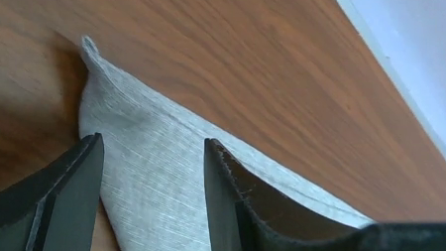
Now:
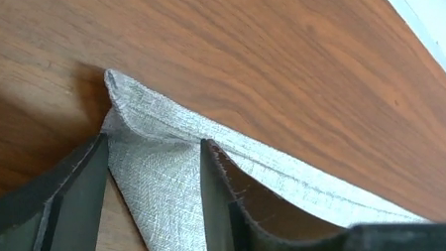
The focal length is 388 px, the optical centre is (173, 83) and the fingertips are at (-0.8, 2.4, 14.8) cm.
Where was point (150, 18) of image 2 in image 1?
out of view
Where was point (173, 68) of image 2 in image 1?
[143, 49]
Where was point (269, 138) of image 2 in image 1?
[229, 126]
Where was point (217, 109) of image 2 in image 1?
[182, 93]
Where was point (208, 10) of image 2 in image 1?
out of view
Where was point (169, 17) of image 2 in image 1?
[142, 0]
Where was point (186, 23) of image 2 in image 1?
[158, 8]
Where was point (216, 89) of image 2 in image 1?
[182, 74]
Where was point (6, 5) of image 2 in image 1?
out of view
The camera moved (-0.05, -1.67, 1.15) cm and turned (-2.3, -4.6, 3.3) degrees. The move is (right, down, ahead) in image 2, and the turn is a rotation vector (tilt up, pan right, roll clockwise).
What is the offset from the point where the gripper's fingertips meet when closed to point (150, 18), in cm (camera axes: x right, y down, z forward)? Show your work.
In image 1: out of view, so can't triangulate
Depth by eye ≈ 16.4 cm
Right of the camera = (x - centre x) × depth / focal length = (150 - 173) × 16.4 / 388 = -1.0 cm
Down from the camera = (y - centre y) × depth / focal length = (18 - 83) × 16.4 / 388 = -2.7 cm
From the fingertips = (right, down, depth) - fingertips = (-1.0, -2.7, 16.4) - (-0.8, 2.4, 14.8) = (-0.2, -5.1, 1.6) cm
Between the fingers? no
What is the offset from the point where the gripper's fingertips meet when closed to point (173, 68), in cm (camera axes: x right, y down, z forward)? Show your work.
In image 1: (143, 49)
Lens distortion: small
With the camera's turn undone = (143, 49) rotated by (2.3, 4.6, -3.3) degrees = (172, 34)
Shift in y = 34 - 68 = -34 px
Pixels from centre = 34 - 83 = -49 px
Depth = (focal length × move down - pixels from centre × move ahead) / shift = (388 × (-1.67) - (-49) × 1.15) / (-34) = (-647.96 - (-56.35)) / (-34) = -591.61 / (-34) = 17.4 cm
Right of the camera = (x - centre x) × depth / focal length = (173 - 173) × 17.4 / 388 = 0.0 cm
Down from the camera = (y - centre y) × depth / focal length = (68 - 83) × 17.4 / 388 = -0.7 cm
From the fingertips = (right, down, depth) - fingertips = (0.0, -0.7, 17.4) - (-0.8, 2.4, 14.8) = (0.8, -3.1, 2.6) cm
Between the fingers? no
